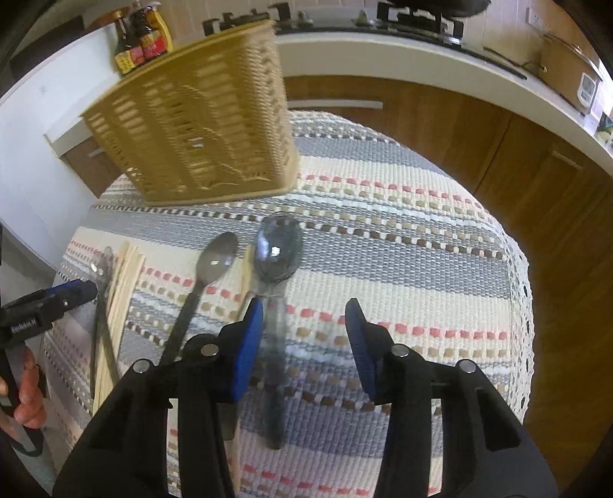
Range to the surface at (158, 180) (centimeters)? It's about 19.6 cm away.
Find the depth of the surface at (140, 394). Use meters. 0.051 m.
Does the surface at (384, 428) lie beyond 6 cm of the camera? Yes.
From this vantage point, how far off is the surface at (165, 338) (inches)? About 6.2 in.
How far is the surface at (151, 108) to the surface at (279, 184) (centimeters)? ~13.0 cm
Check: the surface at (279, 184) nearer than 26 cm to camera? Yes.
